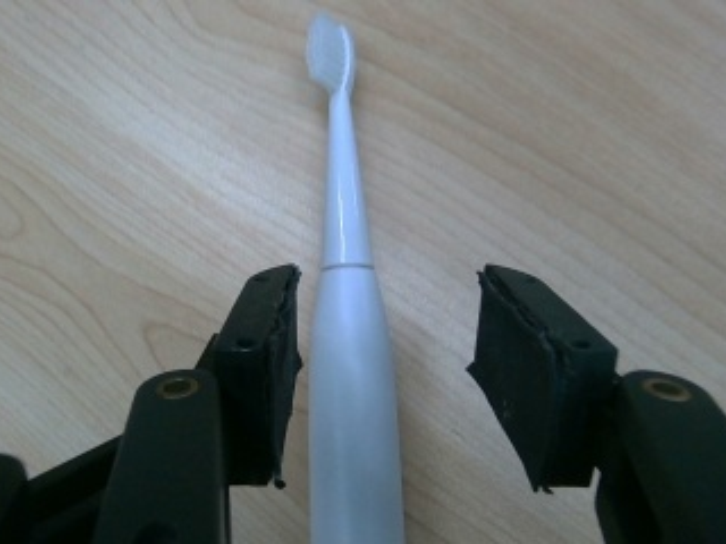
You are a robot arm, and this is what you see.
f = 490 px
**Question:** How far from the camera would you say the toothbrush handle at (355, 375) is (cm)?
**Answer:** 13.4 cm

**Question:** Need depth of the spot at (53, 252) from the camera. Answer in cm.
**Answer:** 15.5 cm

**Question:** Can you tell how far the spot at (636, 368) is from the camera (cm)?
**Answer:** 15.4 cm

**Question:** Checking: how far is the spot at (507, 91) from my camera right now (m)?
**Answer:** 0.171 m

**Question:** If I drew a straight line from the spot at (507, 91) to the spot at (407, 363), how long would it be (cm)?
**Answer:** 9.9 cm

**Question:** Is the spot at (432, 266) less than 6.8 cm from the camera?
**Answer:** no

